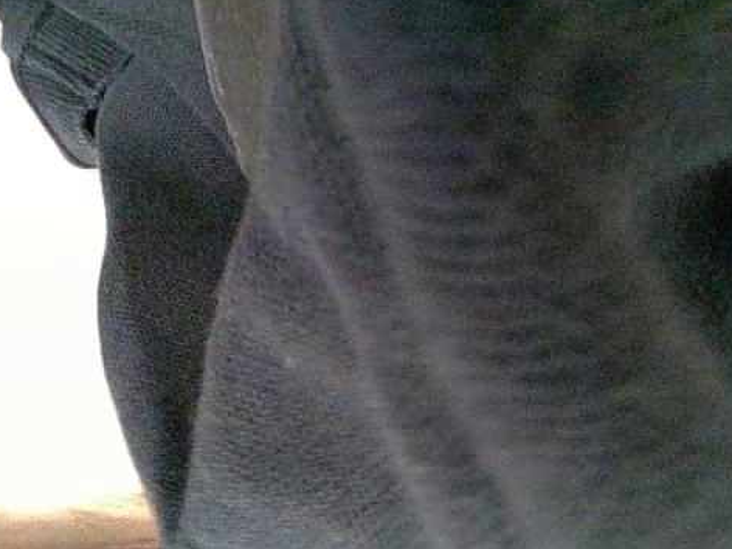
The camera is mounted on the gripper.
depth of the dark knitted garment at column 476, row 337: 6.9 centimetres
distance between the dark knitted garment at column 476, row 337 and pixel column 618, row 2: 3.9 centimetres
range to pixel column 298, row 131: 7.6 centimetres
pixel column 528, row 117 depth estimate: 6.6 centimetres
